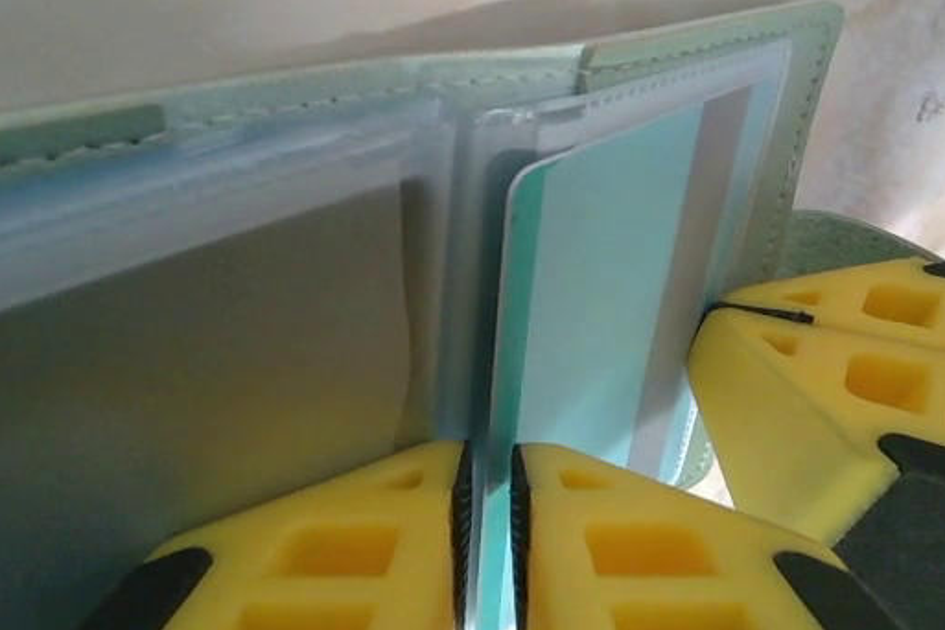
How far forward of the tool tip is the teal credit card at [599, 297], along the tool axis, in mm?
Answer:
approx. 19 millimeters
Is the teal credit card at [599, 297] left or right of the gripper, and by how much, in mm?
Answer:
15 millimeters right
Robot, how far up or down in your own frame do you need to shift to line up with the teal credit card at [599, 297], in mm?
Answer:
15 millimeters up
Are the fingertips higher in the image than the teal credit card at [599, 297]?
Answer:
no
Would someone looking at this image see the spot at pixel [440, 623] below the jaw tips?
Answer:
yes
